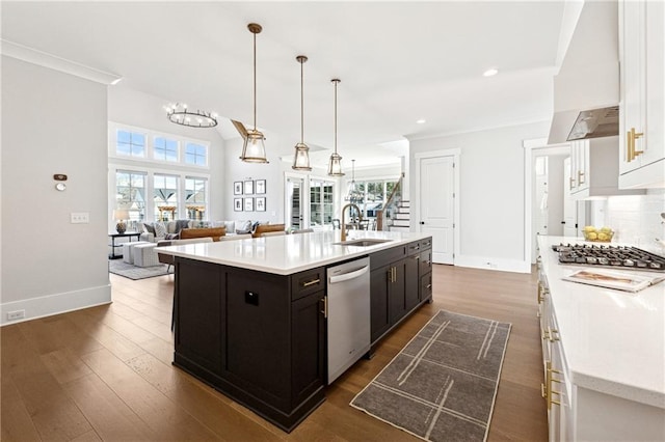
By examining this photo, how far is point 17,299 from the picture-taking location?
3068 millimetres

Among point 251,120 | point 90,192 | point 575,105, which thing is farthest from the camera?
point 251,120

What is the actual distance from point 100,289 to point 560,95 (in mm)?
4873

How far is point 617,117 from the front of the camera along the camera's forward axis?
173 centimetres

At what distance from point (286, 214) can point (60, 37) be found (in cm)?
674

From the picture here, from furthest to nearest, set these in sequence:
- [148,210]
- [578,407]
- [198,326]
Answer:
[148,210]
[198,326]
[578,407]

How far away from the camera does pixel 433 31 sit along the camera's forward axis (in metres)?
2.61

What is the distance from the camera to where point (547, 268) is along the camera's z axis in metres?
1.63

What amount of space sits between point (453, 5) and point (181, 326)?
323 cm

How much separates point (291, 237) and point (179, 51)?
7.18 ft

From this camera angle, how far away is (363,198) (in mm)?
12656

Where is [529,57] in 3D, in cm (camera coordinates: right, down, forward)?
(204, -170, 303)

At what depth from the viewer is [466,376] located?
2082mm

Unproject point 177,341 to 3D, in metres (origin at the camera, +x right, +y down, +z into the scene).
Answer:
(-1.18, 0.92, 2.22)

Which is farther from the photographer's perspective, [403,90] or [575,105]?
[403,90]

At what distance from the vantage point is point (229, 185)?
33.8 feet

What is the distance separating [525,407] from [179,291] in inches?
95.4

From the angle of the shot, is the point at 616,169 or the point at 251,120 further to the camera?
the point at 251,120

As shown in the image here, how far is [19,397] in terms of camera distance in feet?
6.03

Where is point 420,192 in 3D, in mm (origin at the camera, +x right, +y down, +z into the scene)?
(1909, -621, 6359)

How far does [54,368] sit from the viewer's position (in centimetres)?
217

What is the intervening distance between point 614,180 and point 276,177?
8011 mm
